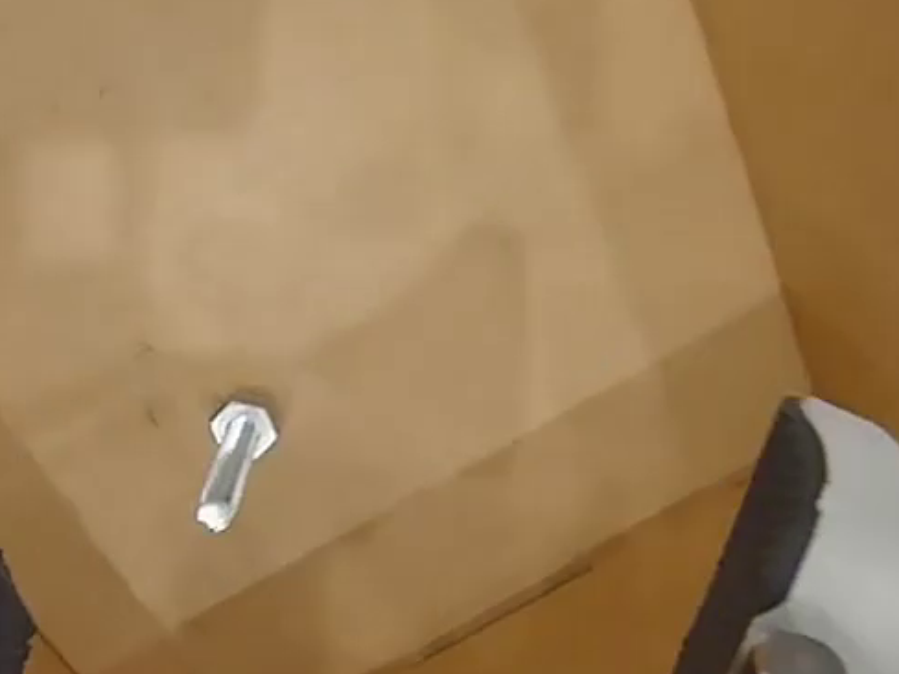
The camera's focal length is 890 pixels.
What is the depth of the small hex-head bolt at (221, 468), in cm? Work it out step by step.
Actual size ≈ 3.1 cm
Edges: (195, 519), (258, 402)
Apparent size = √((258 − 195)² + (519 − 402)²) = 133 px
Distance from the camera = focal length × actual size ÷ apparent size = 890 × 3.1 ÷ 133 = 20.7 cm
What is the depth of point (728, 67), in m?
0.189
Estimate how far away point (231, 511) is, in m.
0.206
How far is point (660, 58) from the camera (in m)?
0.191
